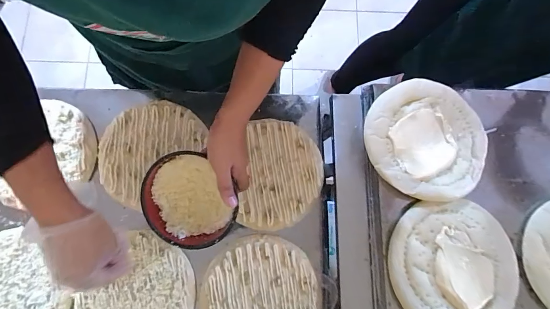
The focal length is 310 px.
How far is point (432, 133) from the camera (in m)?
0.508
